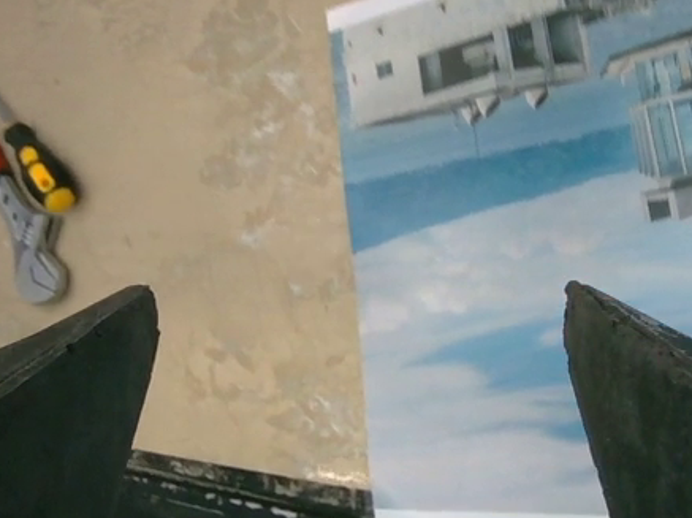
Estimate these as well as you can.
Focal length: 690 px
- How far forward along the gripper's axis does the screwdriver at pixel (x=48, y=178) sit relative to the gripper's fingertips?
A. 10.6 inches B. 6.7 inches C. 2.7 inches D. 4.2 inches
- A.
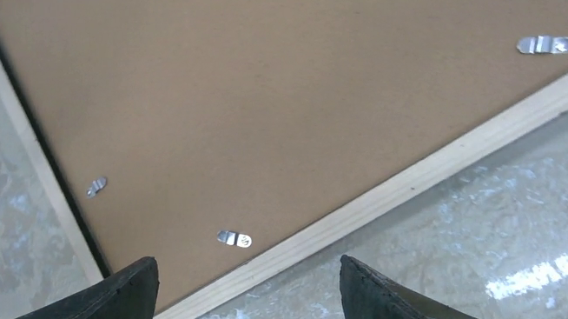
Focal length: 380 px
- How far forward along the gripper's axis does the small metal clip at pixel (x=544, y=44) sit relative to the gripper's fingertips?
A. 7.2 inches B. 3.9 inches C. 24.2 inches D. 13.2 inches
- B.
